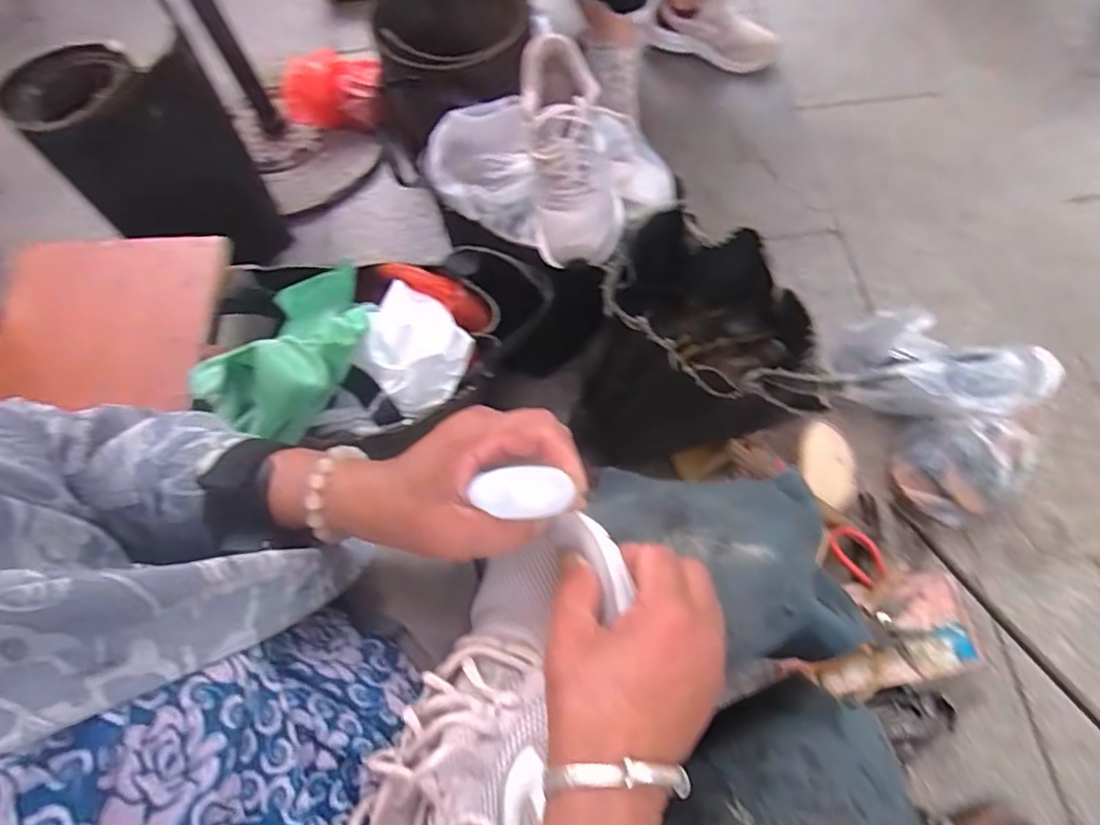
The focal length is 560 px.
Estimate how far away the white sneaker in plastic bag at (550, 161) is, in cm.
69.0
